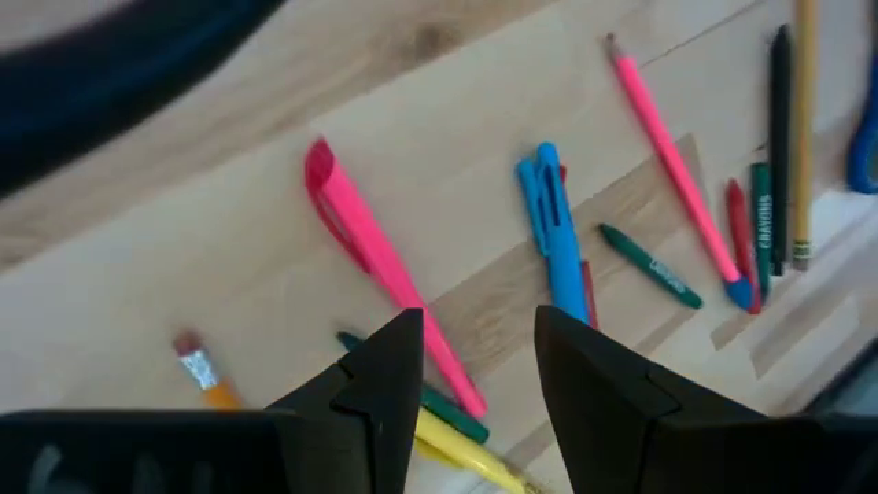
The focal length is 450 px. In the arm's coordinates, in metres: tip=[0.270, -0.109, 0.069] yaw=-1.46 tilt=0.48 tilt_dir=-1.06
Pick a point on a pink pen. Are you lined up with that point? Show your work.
Pink pen: at (371, 254)
Where the gripper would land: (386, 271)
Error right in the image ≈ -0.006 m
Error up in the image ≈ 0.008 m
Image right, in the arm's axes = (cos(yaw), sin(yaw)) = (cos(-1.46), sin(-1.46)) = (0.111, -0.994)
Image up, in the arm's axes = (-sin(yaw), cos(yaw)) = (0.994, 0.111)
Move = error right × image right + error up × image up = -0.006 × (0.111, -0.994) + 0.008 × (0.994, 0.111) = (0.007, 0.007) m
Goal = tip + move = (0.270, -0.109) + (0.007, 0.007) = (0.277, -0.102) m
Length of the move = √(0.007² + 0.007²) = 0.010 m
Lined up (within 0.02 m)? 0.010 < 0.02, so yes
